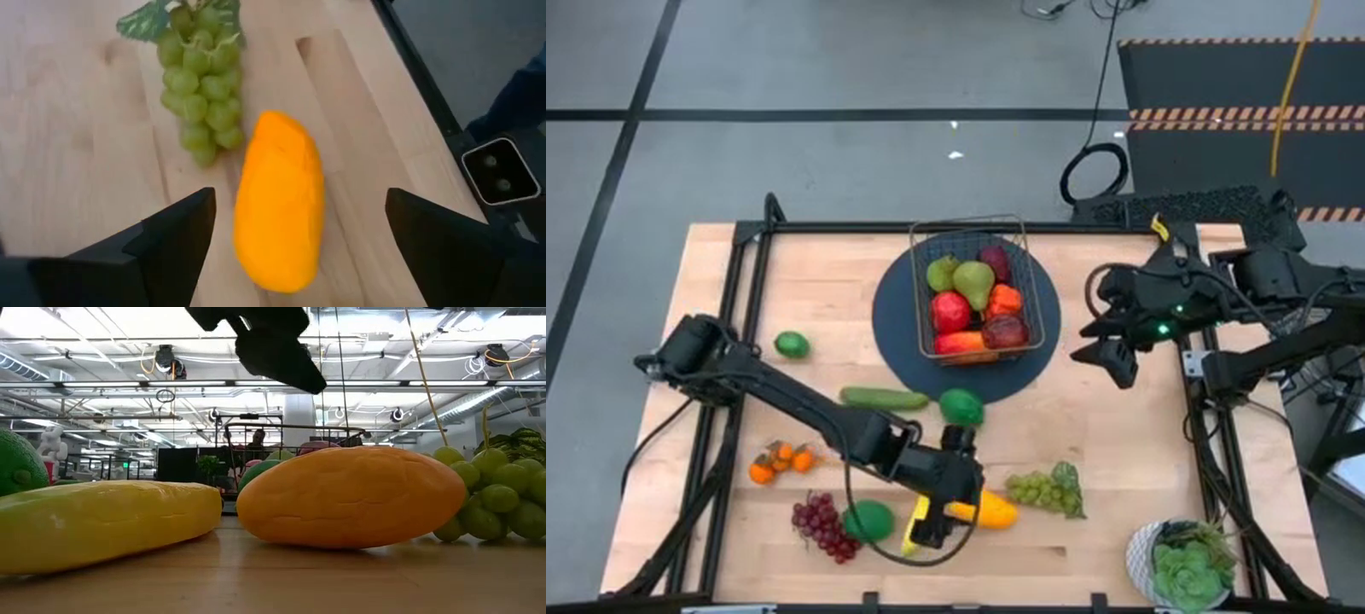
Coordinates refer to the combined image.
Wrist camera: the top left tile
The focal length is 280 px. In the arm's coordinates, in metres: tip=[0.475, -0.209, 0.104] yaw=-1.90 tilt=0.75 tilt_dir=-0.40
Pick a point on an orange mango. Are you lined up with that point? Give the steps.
Orange mango: at (280, 214)
Spot straight below the gripper: (288, 224)
Error right in the picture ≈ -0.004 m
Error up in the picture ≈ 0.006 m
Picture right, in the arm's axes = (cos(yaw), sin(yaw)) = (cos(-1.90), sin(-1.90)) = (-0.323, -0.946)
Picture up, in the arm's axes = (-sin(yaw), cos(yaw)) = (0.946, -0.323)
Move = error right * picture right + error up * picture up = -0.004 * (-0.323, -0.946) + 0.006 * (0.946, -0.323) = (0.007, 0.002) m
New position = tip + move = (0.475, -0.209) + (0.007, 0.002) = (0.482, -0.207) m
Length of the move = sqrt(0.007^2 + 0.002^2) = 0.007 m
Lined up (within 0.02 m)? 0.007 < 0.02, so yes
